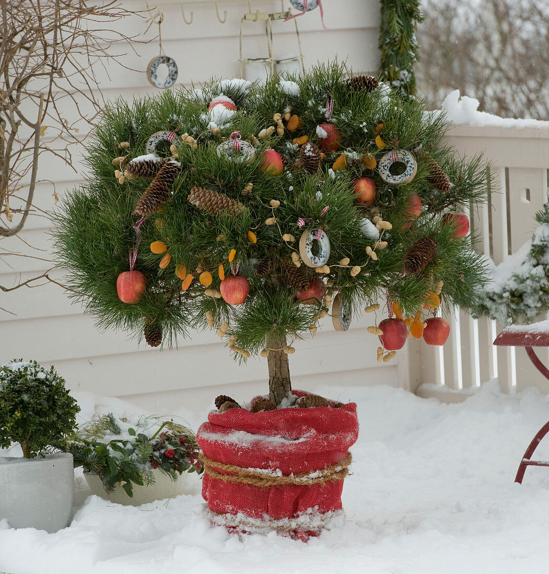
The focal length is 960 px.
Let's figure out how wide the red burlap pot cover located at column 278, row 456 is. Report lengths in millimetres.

Looks like 380 mm.

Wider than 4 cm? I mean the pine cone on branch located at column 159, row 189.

yes

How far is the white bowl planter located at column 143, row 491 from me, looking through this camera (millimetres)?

2953 mm, roughly.

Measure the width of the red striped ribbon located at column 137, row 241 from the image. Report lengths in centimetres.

Something like 1.1 cm.

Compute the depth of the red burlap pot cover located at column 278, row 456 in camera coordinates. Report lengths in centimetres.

About 231.3 cm.

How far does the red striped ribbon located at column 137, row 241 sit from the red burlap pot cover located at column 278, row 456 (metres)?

0.618 m

